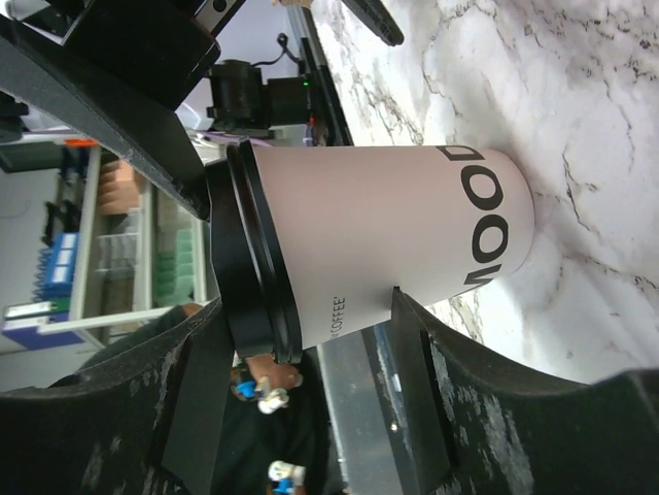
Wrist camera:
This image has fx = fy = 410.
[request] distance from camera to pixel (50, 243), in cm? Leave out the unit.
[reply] 239.5
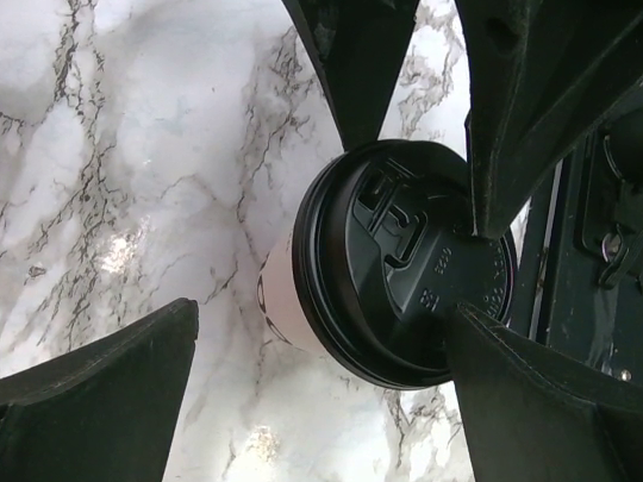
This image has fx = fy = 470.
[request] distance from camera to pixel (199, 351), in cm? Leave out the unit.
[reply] 24.0
